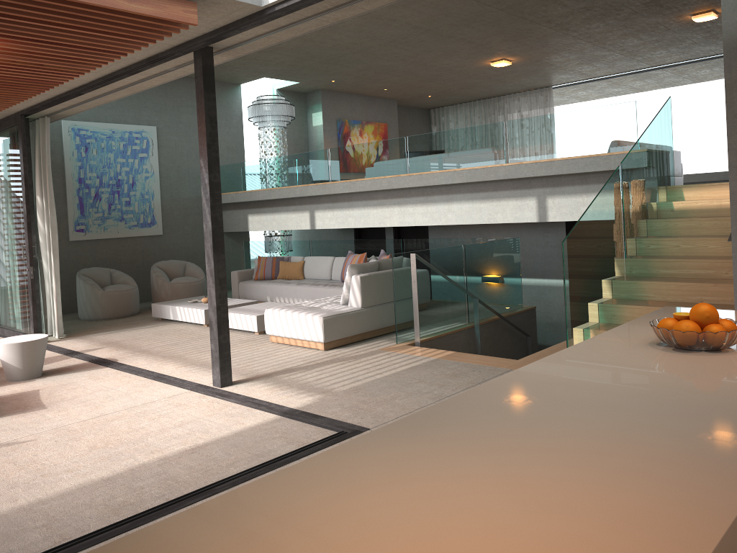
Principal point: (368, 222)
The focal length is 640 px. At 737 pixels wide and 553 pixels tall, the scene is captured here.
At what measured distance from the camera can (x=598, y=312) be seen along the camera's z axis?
18.7 feet

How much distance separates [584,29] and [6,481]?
401 inches

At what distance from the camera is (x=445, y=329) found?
298 inches

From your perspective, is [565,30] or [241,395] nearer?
[241,395]

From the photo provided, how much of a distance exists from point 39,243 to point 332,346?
4587 millimetres

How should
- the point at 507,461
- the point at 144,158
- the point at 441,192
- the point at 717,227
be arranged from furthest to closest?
the point at 144,158, the point at 441,192, the point at 717,227, the point at 507,461

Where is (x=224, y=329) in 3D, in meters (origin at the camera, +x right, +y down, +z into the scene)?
(-1.25, 0.92, 5.53)

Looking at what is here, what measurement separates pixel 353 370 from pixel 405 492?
4705 millimetres

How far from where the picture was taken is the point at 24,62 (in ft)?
16.5

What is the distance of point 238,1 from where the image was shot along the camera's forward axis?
14.5 feet

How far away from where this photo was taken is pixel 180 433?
4420 mm

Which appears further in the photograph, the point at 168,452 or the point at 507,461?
the point at 168,452

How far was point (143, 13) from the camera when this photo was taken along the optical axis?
3.97m

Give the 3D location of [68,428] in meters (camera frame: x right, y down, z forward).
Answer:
(-2.20, 1.51, 4.66)

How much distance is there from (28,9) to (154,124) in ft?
27.9

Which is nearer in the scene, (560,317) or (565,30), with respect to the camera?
(560,317)

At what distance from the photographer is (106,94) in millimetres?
7195

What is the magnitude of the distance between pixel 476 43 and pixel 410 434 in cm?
1046

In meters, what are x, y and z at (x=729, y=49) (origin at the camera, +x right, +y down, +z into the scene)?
(2.30, -1.10, 4.05)

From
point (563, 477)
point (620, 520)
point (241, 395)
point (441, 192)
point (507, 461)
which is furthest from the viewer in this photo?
point (441, 192)

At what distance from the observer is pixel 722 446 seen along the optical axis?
137 cm

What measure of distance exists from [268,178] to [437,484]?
10.7 metres

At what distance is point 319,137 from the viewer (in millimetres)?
14613
